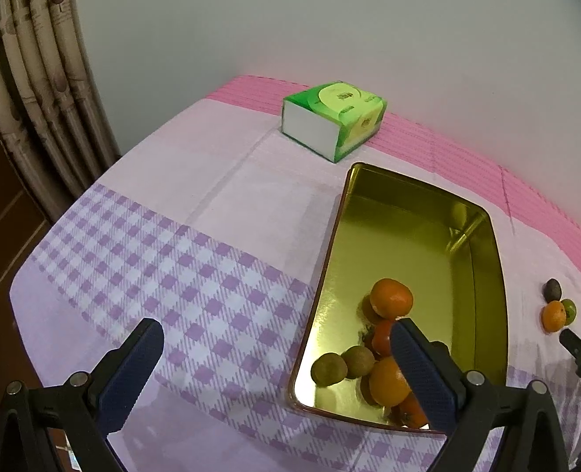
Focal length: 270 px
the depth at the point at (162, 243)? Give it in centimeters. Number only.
25.1
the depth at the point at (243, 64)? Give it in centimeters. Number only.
50.3
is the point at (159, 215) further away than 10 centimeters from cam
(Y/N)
Y
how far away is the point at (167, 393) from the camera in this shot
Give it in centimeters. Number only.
17.1
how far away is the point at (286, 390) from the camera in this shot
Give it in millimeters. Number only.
185
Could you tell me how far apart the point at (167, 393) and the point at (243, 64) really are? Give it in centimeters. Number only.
59.8
